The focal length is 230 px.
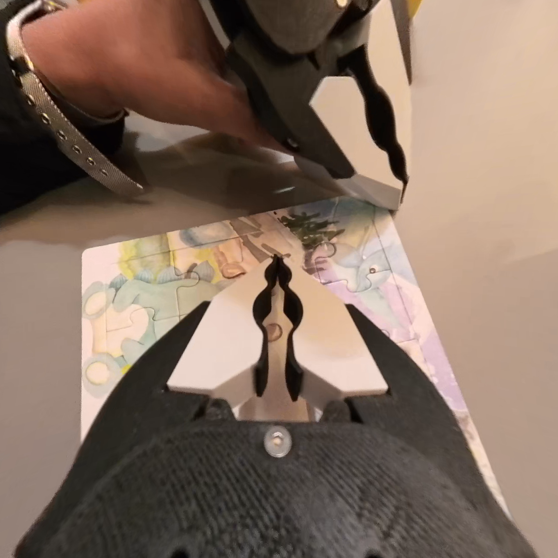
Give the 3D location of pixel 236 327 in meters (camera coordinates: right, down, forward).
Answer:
(-0.015, 0.017, 0.083)

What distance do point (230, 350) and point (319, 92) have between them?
0.10m

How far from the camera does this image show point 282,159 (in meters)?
0.18

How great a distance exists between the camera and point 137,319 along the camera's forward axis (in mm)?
151

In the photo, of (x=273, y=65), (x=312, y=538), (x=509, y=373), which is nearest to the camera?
(x=312, y=538)

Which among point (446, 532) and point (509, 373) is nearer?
point (446, 532)

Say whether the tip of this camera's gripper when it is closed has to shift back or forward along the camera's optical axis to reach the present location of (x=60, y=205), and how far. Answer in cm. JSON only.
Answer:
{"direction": "forward", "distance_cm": 2.3}

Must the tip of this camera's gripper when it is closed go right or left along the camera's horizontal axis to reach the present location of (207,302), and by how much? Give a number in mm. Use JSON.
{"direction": "left", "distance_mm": 29}

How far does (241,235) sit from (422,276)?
0.12 meters

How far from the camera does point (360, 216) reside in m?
0.17

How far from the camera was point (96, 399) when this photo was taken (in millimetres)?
139

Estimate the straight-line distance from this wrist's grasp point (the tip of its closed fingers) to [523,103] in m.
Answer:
0.24

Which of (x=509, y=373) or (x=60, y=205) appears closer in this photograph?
(x=509, y=373)

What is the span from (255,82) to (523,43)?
0.947 feet

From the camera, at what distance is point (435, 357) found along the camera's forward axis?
14.0 cm

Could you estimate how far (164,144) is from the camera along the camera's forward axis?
0.19 meters

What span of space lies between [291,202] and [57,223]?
6.76 inches

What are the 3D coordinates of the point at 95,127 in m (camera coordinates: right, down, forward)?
(-0.118, -0.097, 0.150)

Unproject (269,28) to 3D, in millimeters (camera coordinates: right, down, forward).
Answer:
(-3, -79, 74)

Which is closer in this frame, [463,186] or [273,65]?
[273,65]

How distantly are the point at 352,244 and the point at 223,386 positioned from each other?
0.421ft

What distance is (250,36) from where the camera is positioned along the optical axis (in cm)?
7.6

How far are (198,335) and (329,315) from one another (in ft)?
0.16

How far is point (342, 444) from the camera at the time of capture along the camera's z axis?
4.9 centimetres

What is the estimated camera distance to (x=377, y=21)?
0.333 ft

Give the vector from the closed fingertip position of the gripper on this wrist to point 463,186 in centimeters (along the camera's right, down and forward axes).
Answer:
(13.4, -5.3, 1.8)

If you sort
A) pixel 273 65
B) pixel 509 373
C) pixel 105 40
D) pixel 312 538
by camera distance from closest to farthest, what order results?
pixel 312 538 → pixel 273 65 → pixel 105 40 → pixel 509 373
